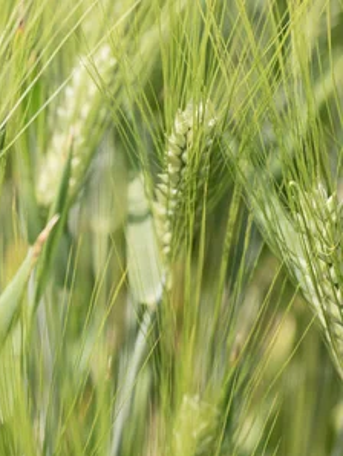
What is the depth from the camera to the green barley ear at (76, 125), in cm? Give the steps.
Opposite edges: (96, 49), (51, 205)
Real span across the view ≈ 4.3 cm
Span in pixels = √((96 - 51)² + (205 - 49)²) = 162 px
Focal length ≈ 2190 px
Depth = focal length × real span / span in pixels = 2190 × 4.3 / 162 = 58.1 cm
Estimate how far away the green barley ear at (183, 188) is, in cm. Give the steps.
Opposite edges: (209, 103), (158, 252)
Real span across the view ≈ 4.0 cm
Span in pixels = √((209 - 158)² + (252 - 103)²) = 157 px
Depth = focal length × real span / span in pixels = 2190 × 4.0 / 157 = 55.8 cm
